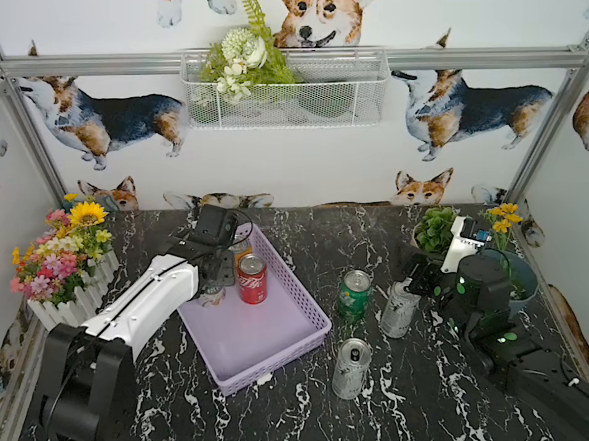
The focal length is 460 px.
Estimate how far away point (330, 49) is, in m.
0.949
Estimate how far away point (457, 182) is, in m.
1.229
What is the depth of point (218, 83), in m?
0.831
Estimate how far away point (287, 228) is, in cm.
120.5
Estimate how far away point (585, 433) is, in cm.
50.0
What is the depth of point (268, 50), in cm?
78.8
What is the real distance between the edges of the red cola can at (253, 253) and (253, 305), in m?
0.124
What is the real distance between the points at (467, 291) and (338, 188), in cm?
66.1
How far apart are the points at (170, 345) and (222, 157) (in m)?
0.476
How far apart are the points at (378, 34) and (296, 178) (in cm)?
40.6
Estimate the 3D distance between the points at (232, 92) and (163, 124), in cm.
30.2
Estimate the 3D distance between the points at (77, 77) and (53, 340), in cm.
69.1
